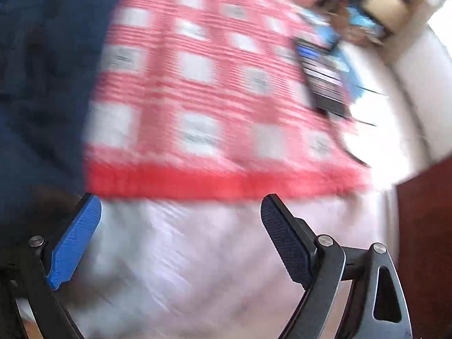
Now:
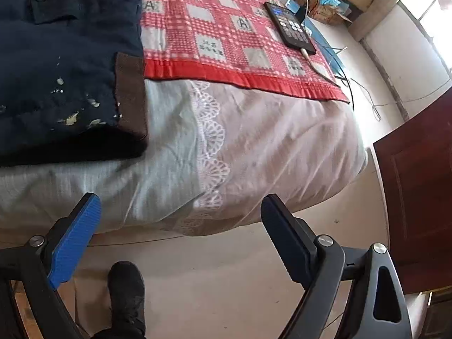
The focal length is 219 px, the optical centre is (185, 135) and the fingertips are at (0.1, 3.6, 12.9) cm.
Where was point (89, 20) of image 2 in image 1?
[27, 106]
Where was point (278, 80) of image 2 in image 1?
[291, 177]
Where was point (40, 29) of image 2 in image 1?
out of view
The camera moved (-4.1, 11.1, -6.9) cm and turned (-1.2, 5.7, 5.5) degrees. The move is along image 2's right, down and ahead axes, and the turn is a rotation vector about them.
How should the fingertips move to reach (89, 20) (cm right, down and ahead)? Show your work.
Same point in image 1: (27, 106)
Lens distortion: too large to triangulate
Estimated depth ≈ 19.7 cm
Right of the camera ≈ -10.4 cm
Down from the camera ≈ -12.4 cm
Offset = (right, down, depth) - fingertips = (-10.4, -12.4, 19.7) - (0.1, 3.6, 12.9) = (-10.5, -16.0, 6.8) cm
Would the fingertips close on that exact spot? no
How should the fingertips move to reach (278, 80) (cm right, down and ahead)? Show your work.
Same point in image 1: (291, 177)
Lens distortion: too large to triangulate
Estimated depth ≈ 28.8 cm
Right of the camera ≈ 13.4 cm
Down from the camera ≈ -7.9 cm
Offset = (right, down, depth) - fingertips = (13.4, -7.9, 28.8) - (0.1, 3.6, 12.9) = (13.3, -11.5, 15.9) cm
Would the fingertips close on that exact spot? no
